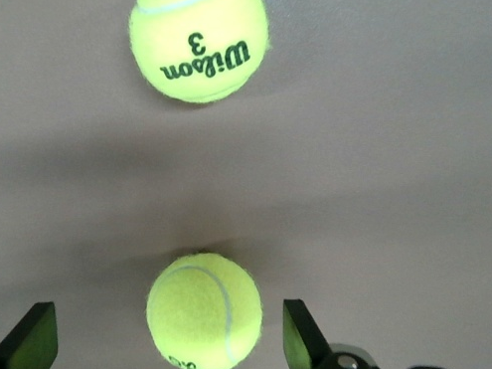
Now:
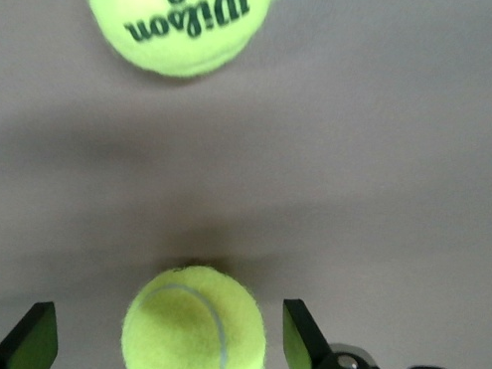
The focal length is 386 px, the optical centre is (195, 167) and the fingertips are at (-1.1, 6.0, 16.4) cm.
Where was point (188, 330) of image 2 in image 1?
[201, 298]
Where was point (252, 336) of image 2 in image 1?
[251, 306]
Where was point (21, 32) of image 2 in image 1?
[72, 66]
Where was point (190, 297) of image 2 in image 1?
[202, 275]
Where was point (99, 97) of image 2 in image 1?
[132, 117]
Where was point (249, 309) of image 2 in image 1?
[249, 286]
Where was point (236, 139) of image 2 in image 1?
[239, 151]
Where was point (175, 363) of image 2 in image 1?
[191, 323]
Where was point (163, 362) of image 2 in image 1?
[182, 323]
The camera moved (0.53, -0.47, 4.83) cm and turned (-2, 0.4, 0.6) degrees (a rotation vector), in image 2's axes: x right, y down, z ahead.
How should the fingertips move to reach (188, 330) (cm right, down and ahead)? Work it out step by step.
In image 1: (201, 298)
Lens distortion: small
Without the rotation = (201, 298) rotated by (2, -0.4, -0.6) degrees = (200, 283)
Disparity in y = 283 - 330 = -47 px
Pixels from centre = 283 - 167 = 116 px
Depth = (focal length · move down - pixels from centre · move ahead) / disparity = (386 · (-0.47) - 116 · 4.83) / (-47) = (-181.42 - 560.28) / (-47) = -741.7 / (-47) = 15.8 cm
Right of the camera = (x - centre x) · depth / focal length = (188 - 195) · 15.8 / 386 = -0.3 cm
Down from the camera = (y - centre y) · depth / focal length = (330 - 167) · 15.8 / 386 = 6.7 cm
Offset = (right, down, depth) - fingertips = (-0.3, 6.7, 15.8) - (-1.1, 6.0, 16.4) = (0.8, 0.7, -0.6) cm
Between the fingers? yes
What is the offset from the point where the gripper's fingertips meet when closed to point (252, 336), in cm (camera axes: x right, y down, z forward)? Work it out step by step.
In image 1: (251, 306)
Lens distortion: small
Without the rotation = (251, 306) rotated by (2, -0.4, -0.6) degrees = (249, 290)
Disparity in y = 290 - 336 = -46 px
Pixels from centre = 290 - 167 = 123 px
Depth = (focal length · move down - pixels from centre · move ahead) / disparity = (386 · (-0.47) - 123 · 4.83) / (-46) = (-181.42 - 594.09) / (-46) = -775.51 / (-46) = 16.9 cm
Right of the camera = (x - centre x) · depth / focal length = (252 - 195) · 16.9 / 386 = 2.5 cm
Down from the camera = (y - centre y) · depth / focal length = (336 - 167) · 16.9 / 386 = 7.4 cm
Offset = (right, down, depth) - fingertips = (2.5, 7.4, 16.9) - (-1.1, 6.0, 16.4) = (3.6, 1.4, 0.5) cm
Between the fingers? maybe
